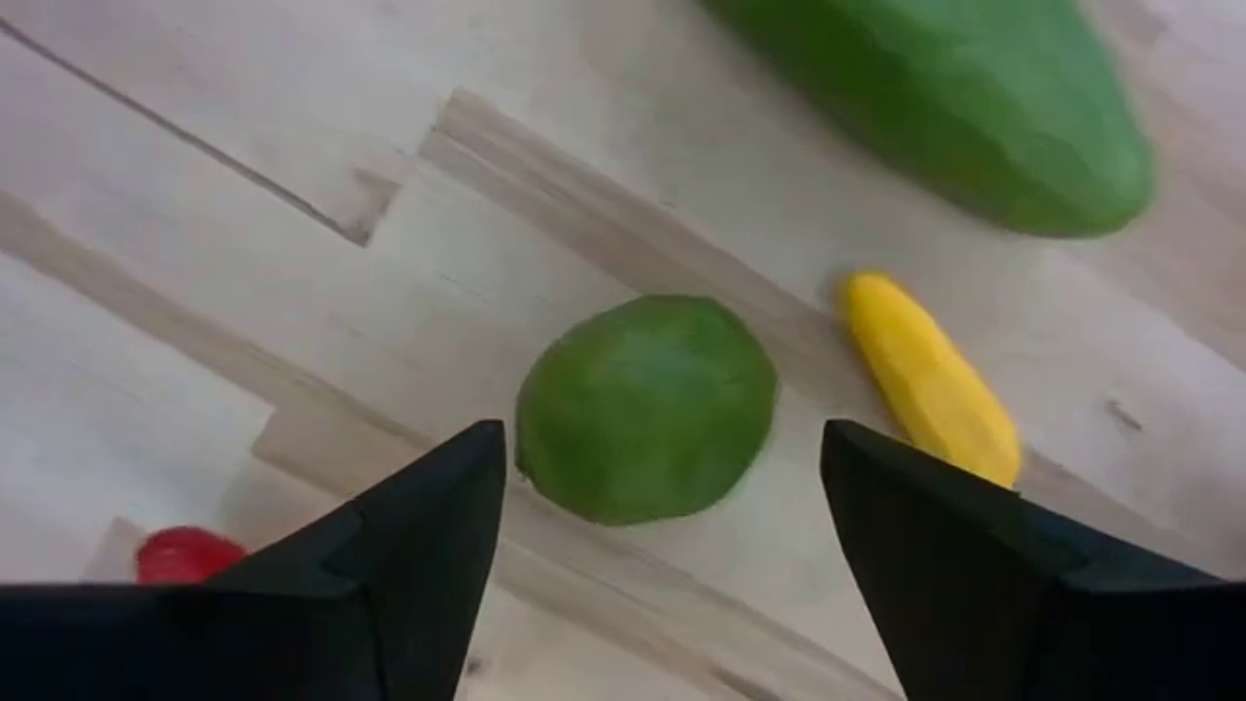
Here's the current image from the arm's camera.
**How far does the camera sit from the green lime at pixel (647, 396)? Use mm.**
From where the picture was taken, the green lime at pixel (647, 396) is about 110 mm away.

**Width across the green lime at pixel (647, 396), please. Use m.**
From the image, the width of the green lime at pixel (647, 396) is estimated at 0.048 m.

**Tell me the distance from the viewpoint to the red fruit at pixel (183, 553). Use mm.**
In this image, the depth of the red fruit at pixel (183, 553) is roughly 126 mm.

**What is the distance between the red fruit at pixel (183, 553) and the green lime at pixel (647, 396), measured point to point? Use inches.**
Measured in 3D, the distance from the red fruit at pixel (183, 553) to the green lime at pixel (647, 396) is 3.9 in.

